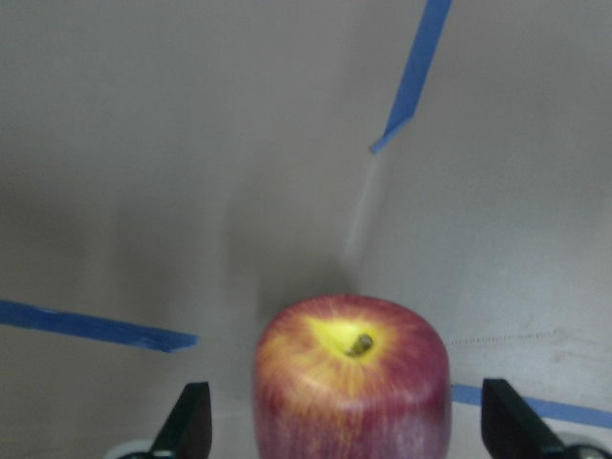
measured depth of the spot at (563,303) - 21.8 centimeters
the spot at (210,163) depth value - 17.3 centimeters
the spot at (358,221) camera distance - 18.9 centimeters
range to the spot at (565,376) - 23.0 centimeters
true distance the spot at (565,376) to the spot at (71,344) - 23.7 centimeters
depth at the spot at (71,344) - 18.0 centimeters
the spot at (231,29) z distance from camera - 16.2 centimeters
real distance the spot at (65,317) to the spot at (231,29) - 12.9 centimeters
